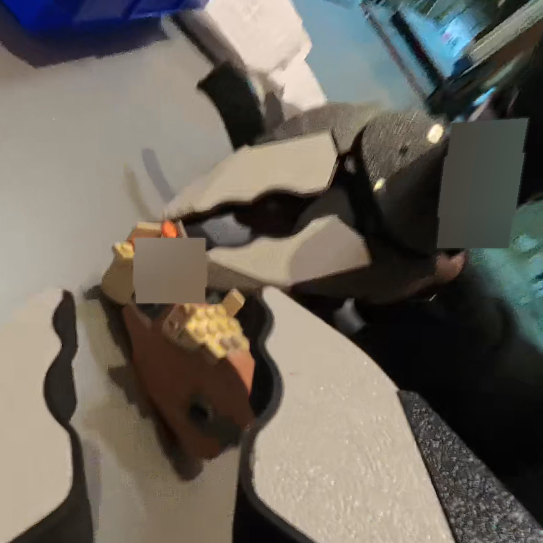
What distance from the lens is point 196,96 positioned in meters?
0.414

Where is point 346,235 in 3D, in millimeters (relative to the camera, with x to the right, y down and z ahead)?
(31, -14, 247)

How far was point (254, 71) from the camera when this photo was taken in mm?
491

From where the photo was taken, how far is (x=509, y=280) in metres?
4.855

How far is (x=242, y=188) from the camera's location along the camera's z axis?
0.774 feet

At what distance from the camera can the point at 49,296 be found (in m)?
0.111

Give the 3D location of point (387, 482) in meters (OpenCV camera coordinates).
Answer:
(0.016, 0.032, 0.076)

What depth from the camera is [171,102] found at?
0.371m

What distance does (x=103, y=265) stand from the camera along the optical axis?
226 mm

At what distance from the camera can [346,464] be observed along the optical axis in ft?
0.254

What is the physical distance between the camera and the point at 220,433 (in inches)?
7.54

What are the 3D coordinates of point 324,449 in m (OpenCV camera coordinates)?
(0.008, 0.028, 0.080)
